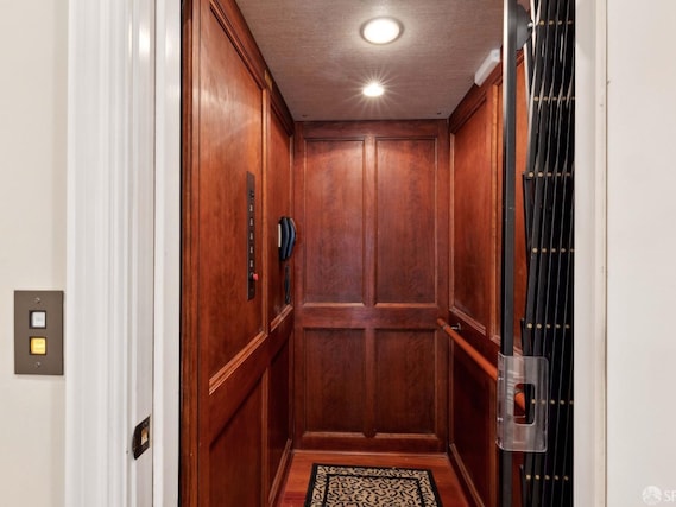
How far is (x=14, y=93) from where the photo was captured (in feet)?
2.20

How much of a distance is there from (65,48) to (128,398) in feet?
2.02

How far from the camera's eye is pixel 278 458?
2228 mm

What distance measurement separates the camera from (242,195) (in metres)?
1.49

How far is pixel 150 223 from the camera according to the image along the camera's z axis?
73 centimetres

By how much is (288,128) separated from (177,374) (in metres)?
1.98

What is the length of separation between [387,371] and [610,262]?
2255 mm

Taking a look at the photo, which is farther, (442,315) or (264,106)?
(442,315)

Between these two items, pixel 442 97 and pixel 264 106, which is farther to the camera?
pixel 442 97

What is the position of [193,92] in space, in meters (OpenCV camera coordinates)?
(-0.37, -0.41, 0.98)

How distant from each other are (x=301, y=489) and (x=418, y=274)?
1.54 m

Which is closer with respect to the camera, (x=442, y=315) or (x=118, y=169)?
(x=118, y=169)

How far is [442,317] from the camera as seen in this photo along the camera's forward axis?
8.64 ft

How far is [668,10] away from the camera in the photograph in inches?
22.3

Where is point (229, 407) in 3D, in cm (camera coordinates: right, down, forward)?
(-36, 51, 127)

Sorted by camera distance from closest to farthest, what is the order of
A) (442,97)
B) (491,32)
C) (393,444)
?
(491,32) → (442,97) → (393,444)

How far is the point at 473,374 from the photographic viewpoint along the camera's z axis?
2103 mm

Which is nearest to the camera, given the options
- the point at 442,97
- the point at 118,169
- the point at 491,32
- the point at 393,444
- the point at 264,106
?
the point at 118,169

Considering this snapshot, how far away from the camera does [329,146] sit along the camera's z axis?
2704 millimetres

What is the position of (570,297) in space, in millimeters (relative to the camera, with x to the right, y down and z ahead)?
(449, 85, 733)

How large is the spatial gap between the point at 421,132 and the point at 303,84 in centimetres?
96

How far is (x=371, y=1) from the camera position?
4.41 ft

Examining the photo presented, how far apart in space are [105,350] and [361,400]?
2.31 meters
